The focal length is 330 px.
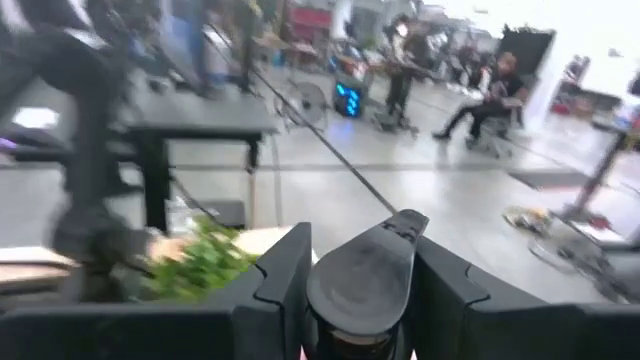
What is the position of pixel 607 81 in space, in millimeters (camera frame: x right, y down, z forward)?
(4136, -1430, 4634)

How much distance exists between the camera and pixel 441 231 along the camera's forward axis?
2581 millimetres

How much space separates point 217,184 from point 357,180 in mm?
1326

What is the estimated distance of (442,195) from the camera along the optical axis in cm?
317.0

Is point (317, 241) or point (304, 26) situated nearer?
point (317, 241)

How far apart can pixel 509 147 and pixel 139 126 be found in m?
5.245

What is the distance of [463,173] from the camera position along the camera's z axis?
3.776 m

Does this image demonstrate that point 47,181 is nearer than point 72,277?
No

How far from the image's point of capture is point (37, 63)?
0.347m

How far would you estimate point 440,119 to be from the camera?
548.0 cm

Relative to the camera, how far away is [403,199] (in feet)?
9.701

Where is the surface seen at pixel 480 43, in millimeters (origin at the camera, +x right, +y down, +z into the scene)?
(2377, -2036, 4780)

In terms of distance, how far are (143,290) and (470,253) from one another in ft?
7.582

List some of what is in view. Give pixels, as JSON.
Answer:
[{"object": "clear bottle", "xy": [362, 295]}]

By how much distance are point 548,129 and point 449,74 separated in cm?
197.9

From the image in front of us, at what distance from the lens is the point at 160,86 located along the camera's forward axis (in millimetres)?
1243

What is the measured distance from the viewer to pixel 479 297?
0.060 metres

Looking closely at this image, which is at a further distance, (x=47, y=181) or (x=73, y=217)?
(x=47, y=181)
